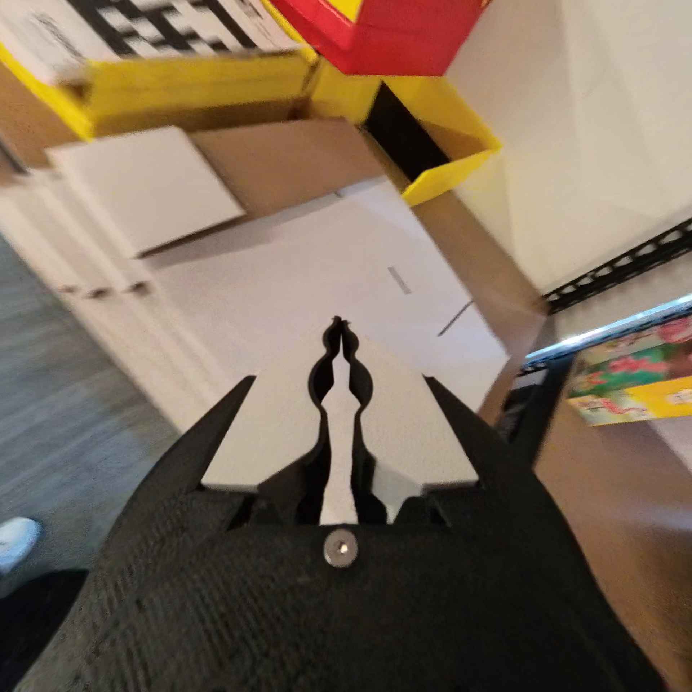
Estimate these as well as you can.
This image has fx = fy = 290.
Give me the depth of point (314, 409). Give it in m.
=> 0.083 m
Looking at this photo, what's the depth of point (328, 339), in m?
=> 0.117 m
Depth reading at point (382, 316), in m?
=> 0.326 m
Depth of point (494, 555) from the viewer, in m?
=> 0.049 m
